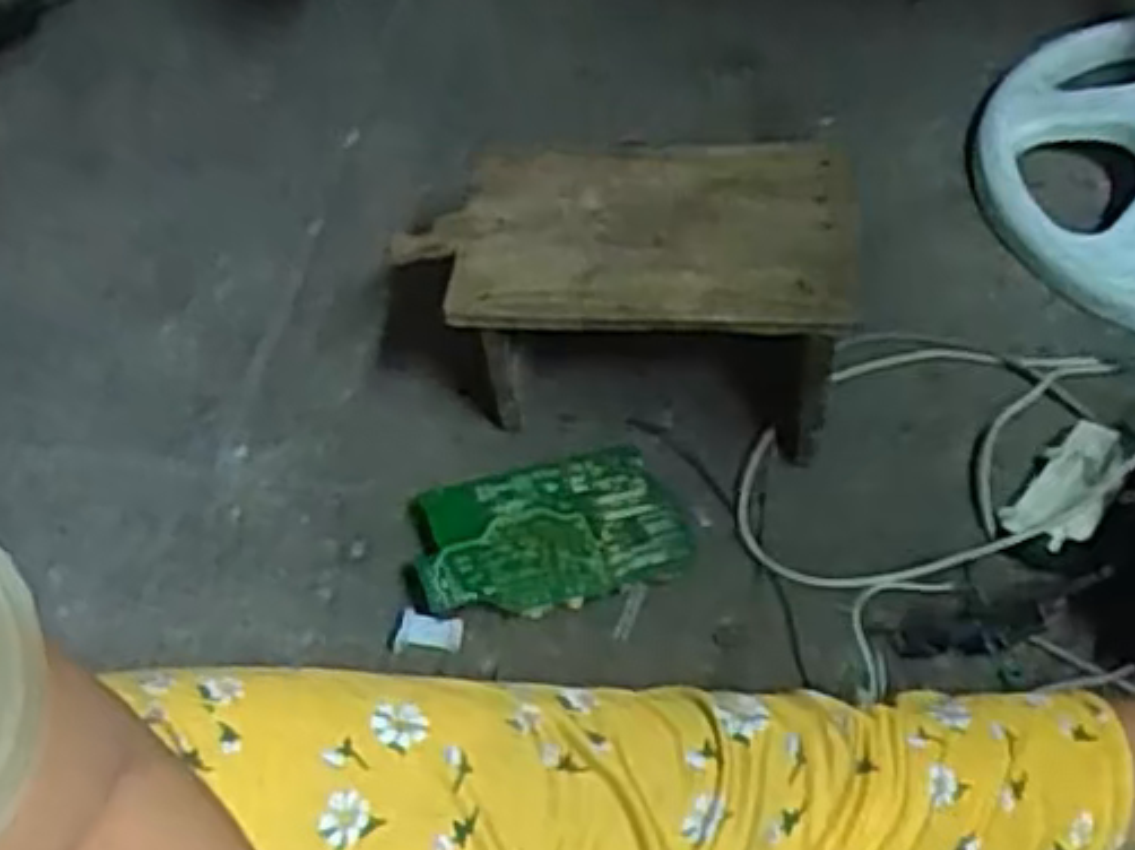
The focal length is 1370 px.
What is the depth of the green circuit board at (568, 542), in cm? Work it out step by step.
Opposite edges: (411, 577), (685, 513)
Real size ≈ 20.3 cm
Size in pixels = √((685 − 411)² + (577 − 513)²) = 281 px
Distance = focal length × real size ÷ size in pixels = 1370 × 20.3 ÷ 281 = 99.0 cm
